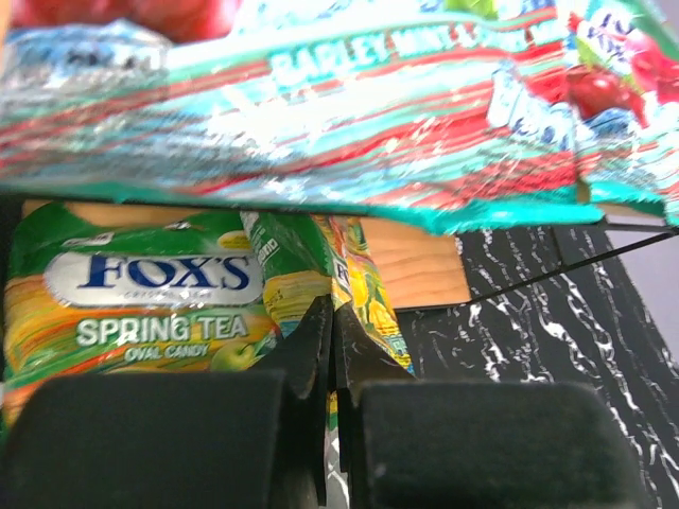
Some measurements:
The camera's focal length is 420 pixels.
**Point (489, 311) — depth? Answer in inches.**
13.9 in.

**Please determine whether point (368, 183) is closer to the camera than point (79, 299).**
Yes.

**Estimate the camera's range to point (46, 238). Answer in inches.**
7.2 in.

